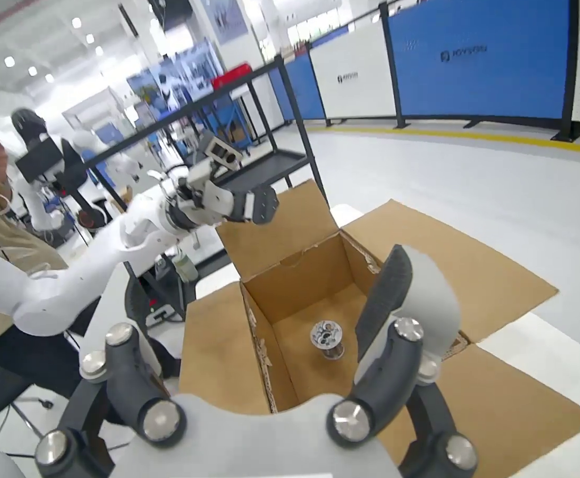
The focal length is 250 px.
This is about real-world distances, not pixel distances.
The distance of pixel (156,243) from pixel (541,244) is about 1573 mm.
Between pixel (517,438) and pixel (541,244), the greater distance from the camera belongs to pixel (541,244).
Pixel (156,243) lies at roughly 435 mm from the camera.
Pixel (11,18) and pixel (285,154) are 5458 mm apart.
By my estimate, pixel (273,289) is 541 mm from the camera.
Pixel (517,438) lies at a distance from pixel (273,289) of about 409 mm.
The distance from the camera to pixel (370,267) is 439 mm.
